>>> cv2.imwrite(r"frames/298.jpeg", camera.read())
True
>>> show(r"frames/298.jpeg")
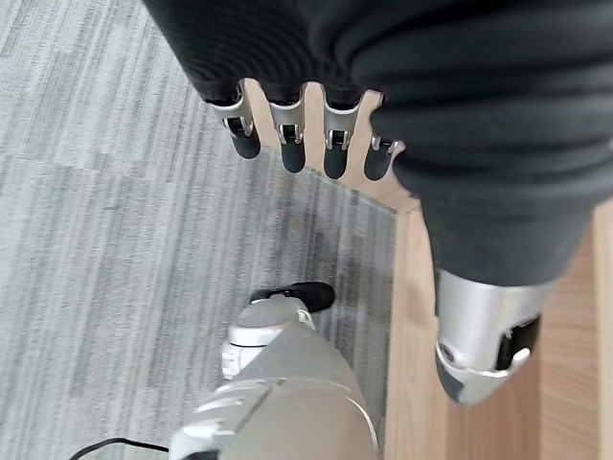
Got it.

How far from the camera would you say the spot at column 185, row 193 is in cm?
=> 63.5 centimetres
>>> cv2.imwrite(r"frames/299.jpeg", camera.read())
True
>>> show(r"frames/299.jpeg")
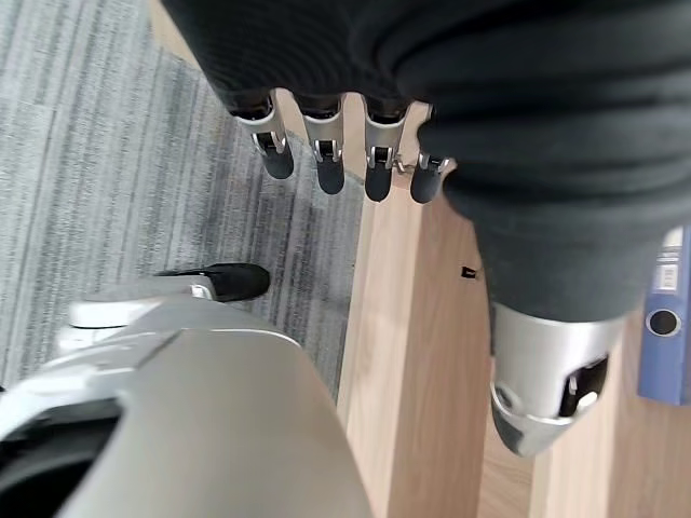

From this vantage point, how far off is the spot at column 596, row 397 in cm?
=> 7.1 centimetres
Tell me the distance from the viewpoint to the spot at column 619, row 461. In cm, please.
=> 31.6 centimetres
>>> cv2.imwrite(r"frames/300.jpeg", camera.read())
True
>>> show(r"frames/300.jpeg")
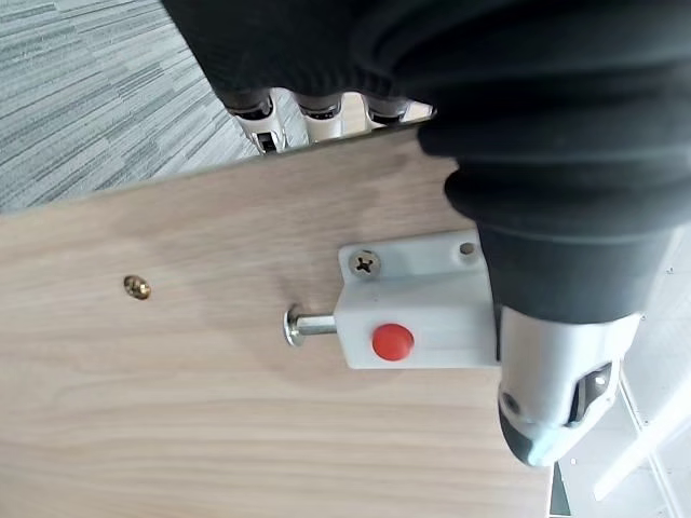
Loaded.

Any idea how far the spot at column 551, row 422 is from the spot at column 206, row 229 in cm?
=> 9.5 centimetres
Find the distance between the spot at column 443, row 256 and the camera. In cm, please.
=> 8.9 centimetres
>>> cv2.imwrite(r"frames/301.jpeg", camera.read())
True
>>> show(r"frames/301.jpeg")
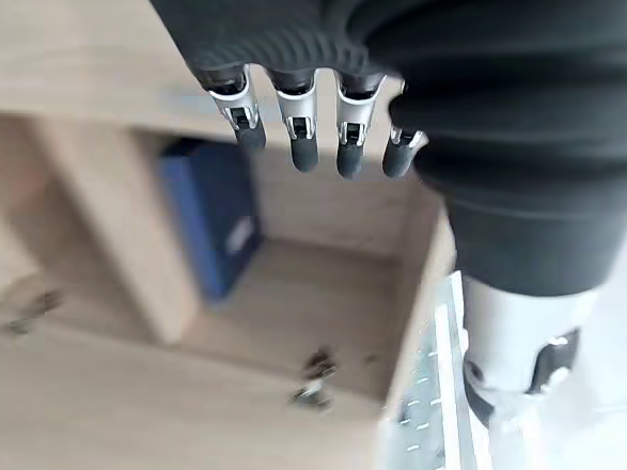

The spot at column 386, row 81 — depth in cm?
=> 20.6 centimetres
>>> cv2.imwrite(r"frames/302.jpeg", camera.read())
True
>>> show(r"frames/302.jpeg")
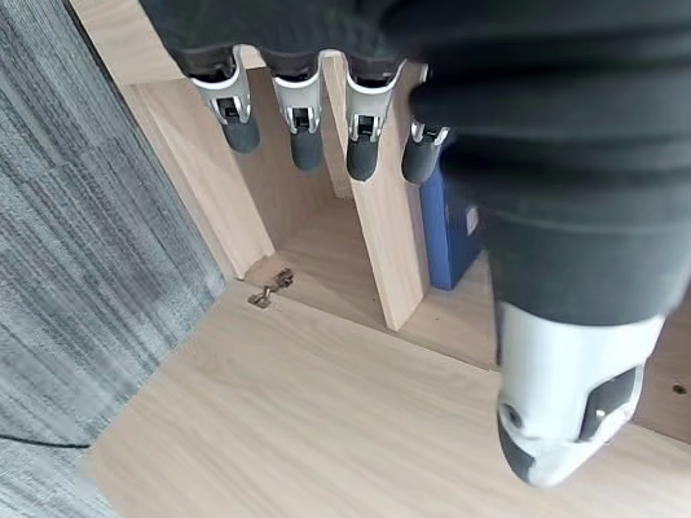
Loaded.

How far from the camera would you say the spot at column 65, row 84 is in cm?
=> 59.2 centimetres
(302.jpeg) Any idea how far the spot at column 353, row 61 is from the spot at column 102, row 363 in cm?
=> 76.6 centimetres
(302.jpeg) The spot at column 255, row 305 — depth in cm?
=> 75.3 centimetres
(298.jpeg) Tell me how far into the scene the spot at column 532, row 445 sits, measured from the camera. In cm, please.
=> 64.7 centimetres
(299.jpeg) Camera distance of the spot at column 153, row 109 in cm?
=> 54.0 centimetres
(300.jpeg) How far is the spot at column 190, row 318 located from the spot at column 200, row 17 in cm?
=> 8.0 centimetres
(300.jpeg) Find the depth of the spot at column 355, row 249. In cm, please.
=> 9.0 centimetres
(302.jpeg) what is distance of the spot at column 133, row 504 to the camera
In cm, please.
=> 56.4 centimetres
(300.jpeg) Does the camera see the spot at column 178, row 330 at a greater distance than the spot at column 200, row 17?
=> Yes
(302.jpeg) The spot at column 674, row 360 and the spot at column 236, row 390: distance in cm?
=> 58.4 centimetres
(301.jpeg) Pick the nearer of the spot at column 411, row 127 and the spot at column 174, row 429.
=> The spot at column 411, row 127
